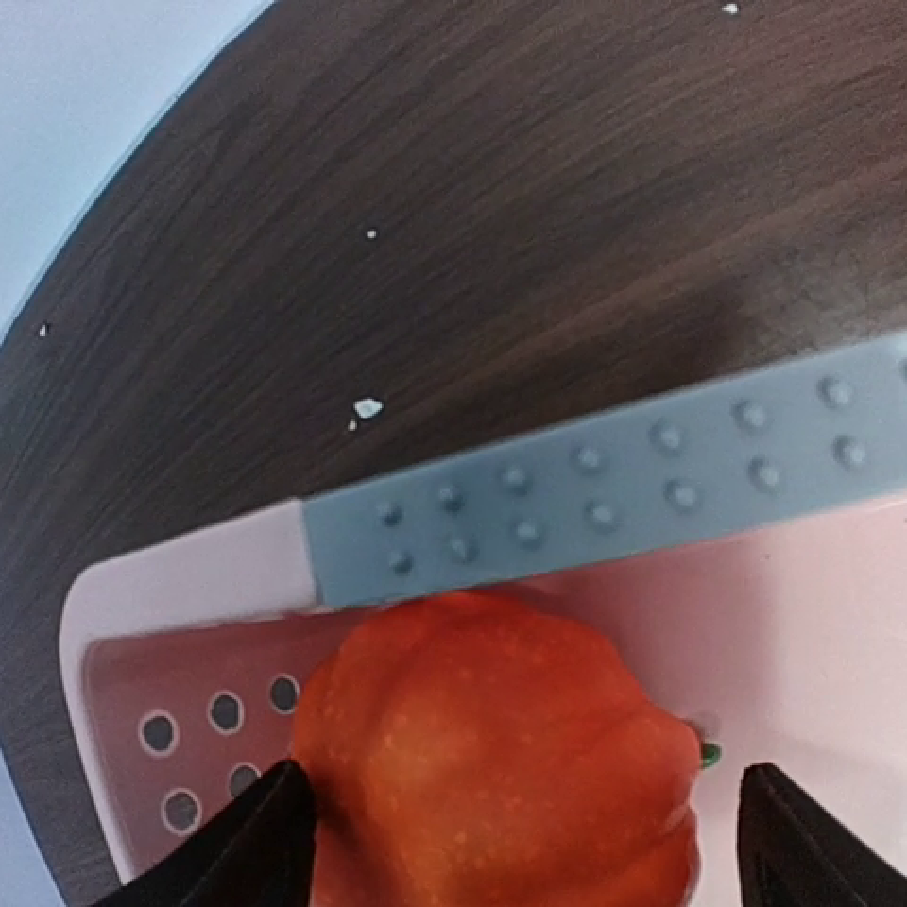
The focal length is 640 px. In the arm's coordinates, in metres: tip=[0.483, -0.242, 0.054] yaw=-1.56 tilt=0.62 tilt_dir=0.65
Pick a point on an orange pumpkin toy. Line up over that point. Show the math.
Orange pumpkin toy: at (492, 764)
Where the gripper would land: (525, 803)
Error right in the picture ≈ 0.001 m
Error up in the picture ≈ 0.013 m
Picture right, in the arm's axes = (cos(yaw), sin(yaw)) = (cos(-1.56), sin(-1.56)) = (0.011, -1.000)
Picture up, in the arm's axes = (-sin(yaw), cos(yaw)) = (1.000, 0.011)
Move = error right * picture right + error up * picture up = 0.001 * (0.011, -1.000) + 0.013 * (1.000, 0.011) = (0.013, -0.001) m
New position = tip + move = (0.483, -0.242) + (0.013, -0.001) = (0.496, -0.243) m
Length of the move = sqrt(0.013^2 + (-0.001)^2) = 0.013 m
Lined up to begin with (within 0.02 m)? 0.013 < 0.02, so yes
